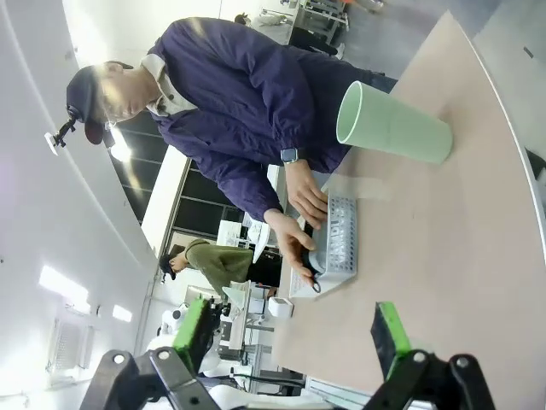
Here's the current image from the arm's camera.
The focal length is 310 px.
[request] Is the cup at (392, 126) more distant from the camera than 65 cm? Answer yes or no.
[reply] no
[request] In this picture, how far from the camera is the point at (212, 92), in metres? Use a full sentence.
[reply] In camera coordinates, the point at (212, 92) has a depth of 0.731 m.
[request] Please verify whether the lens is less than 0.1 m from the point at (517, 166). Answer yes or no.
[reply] no
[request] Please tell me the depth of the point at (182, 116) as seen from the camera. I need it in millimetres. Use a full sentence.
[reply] Relative to the camera, the point at (182, 116) sits at a depth of 789 mm.
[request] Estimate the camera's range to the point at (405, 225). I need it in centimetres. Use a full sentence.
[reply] The camera is separated from the point at (405, 225) by 47.2 cm.
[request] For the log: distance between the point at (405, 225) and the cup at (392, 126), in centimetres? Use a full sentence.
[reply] The distance of the point at (405, 225) from the cup at (392, 126) is about 18.5 cm.
